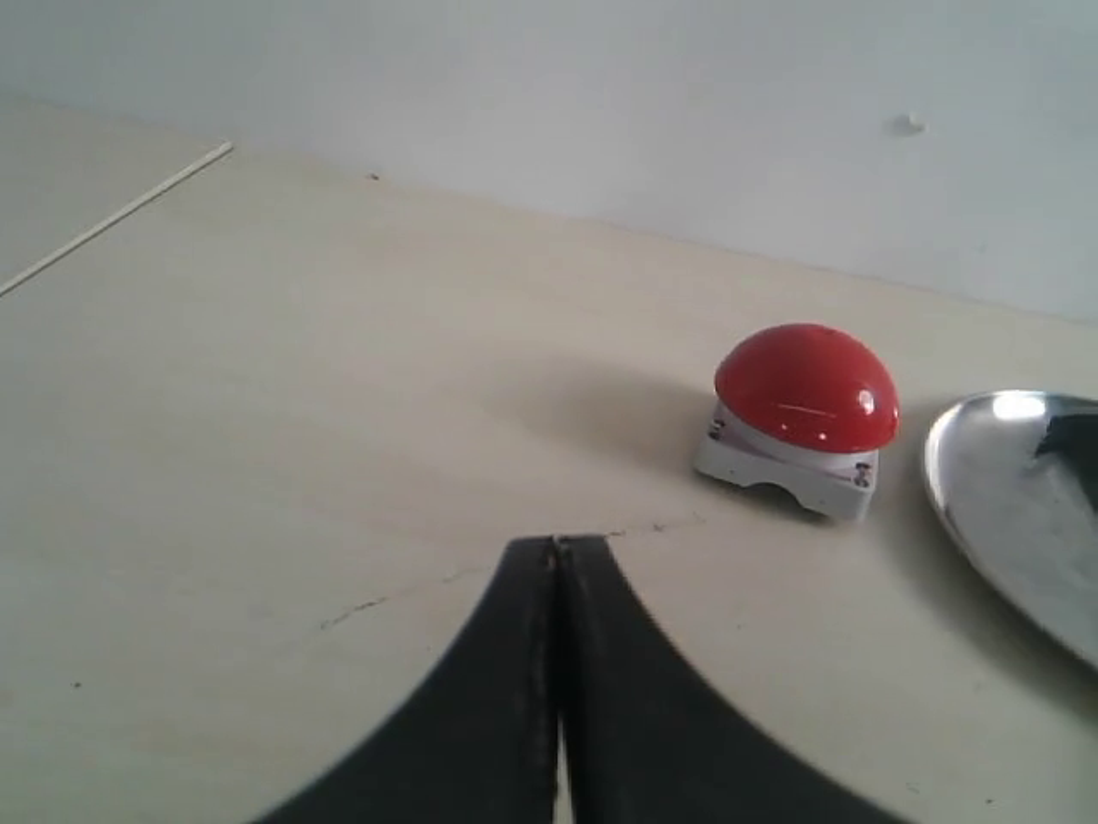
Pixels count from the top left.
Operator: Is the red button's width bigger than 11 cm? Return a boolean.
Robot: false
